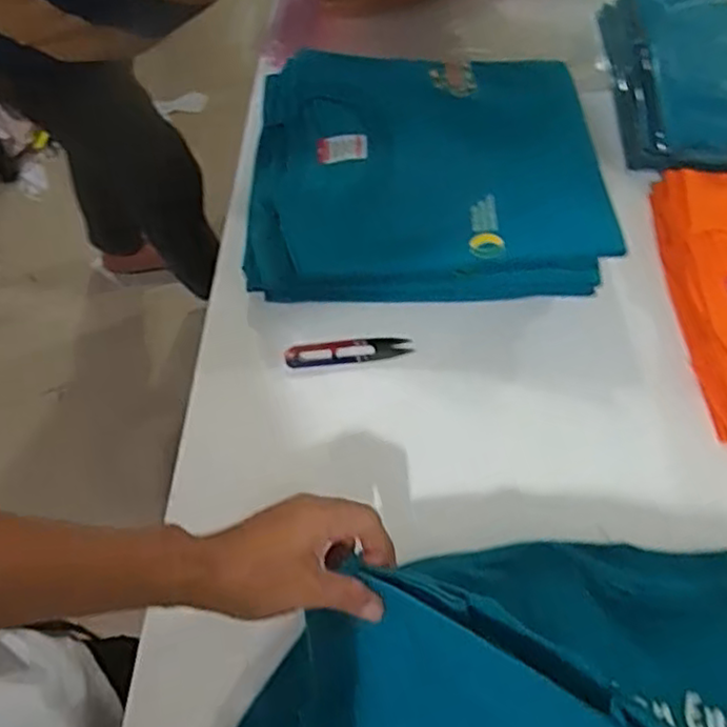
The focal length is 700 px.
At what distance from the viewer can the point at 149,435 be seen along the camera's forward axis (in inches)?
63.76

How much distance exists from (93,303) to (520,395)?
126.9 centimetres

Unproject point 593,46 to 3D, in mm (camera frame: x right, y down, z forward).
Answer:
(333, -456, 941)

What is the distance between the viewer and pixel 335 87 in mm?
743

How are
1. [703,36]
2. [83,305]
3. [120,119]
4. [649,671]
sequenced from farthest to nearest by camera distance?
1. [83,305]
2. [120,119]
3. [703,36]
4. [649,671]

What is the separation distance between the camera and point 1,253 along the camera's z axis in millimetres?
1785

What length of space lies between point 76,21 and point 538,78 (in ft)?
1.910

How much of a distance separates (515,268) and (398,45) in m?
0.485

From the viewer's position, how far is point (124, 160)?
1.314 meters

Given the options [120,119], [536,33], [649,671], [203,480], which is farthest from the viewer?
[120,119]

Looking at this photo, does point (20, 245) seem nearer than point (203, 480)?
No

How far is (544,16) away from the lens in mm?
928

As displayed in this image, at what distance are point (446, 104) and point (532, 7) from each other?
333 millimetres

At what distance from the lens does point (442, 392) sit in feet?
2.217

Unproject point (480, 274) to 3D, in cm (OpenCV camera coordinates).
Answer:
(11.0, -8.5, 64.6)

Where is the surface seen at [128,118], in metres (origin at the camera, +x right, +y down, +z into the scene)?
(-0.408, -0.429, 1.189)

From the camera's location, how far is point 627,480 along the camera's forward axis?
62.9 cm

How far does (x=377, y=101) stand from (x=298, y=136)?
0.314 feet

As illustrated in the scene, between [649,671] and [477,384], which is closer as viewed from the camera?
[649,671]

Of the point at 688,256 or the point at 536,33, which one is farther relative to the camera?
the point at 536,33

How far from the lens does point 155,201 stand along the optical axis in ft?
4.710

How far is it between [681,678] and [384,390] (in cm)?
32.0

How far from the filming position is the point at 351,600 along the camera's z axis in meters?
0.507
